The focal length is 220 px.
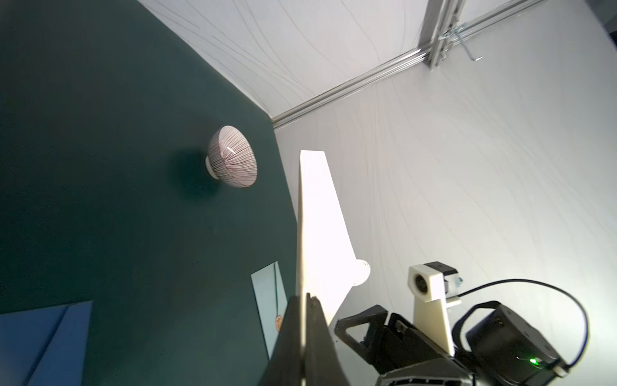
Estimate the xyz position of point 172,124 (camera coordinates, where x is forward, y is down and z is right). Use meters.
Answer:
(0.350, -0.093, -0.215)

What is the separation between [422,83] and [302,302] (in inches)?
31.59

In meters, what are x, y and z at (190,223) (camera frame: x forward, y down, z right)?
(0.324, 0.052, -0.172)

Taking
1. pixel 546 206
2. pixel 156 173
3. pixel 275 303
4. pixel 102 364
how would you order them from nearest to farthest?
pixel 102 364 < pixel 156 173 < pixel 275 303 < pixel 546 206

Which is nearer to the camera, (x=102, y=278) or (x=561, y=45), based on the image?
(x=102, y=278)

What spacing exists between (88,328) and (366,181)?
67.1 cm

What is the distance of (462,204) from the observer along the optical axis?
0.620 meters

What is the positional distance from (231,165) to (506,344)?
469mm

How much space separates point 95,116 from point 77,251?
143mm

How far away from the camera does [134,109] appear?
296mm

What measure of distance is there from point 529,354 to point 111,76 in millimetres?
577

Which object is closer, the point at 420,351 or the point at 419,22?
the point at 420,351

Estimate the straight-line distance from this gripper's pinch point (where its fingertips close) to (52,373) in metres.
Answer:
0.220

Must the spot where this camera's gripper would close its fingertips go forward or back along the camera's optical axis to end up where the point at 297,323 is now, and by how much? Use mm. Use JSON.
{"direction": "back", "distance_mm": 19}

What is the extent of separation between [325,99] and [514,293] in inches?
29.66

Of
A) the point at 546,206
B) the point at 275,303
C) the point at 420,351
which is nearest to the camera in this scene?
the point at 420,351

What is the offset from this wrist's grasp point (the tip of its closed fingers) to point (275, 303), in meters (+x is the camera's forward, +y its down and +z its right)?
(0.368, 0.185, -0.063)

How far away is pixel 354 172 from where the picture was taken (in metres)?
0.732

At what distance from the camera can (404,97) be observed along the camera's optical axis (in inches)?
27.99

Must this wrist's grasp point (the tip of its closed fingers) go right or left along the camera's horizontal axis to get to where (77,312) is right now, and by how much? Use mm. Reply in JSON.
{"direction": "left", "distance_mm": 196}

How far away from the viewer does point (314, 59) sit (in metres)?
0.617

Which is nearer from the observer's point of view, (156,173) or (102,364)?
(102,364)

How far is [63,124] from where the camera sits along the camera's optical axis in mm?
217

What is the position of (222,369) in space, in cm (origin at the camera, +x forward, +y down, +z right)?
(29.9, 23.8, -11.4)

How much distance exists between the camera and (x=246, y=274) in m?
0.406

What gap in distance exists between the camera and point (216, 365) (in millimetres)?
292

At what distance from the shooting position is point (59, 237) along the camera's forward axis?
7.49 inches
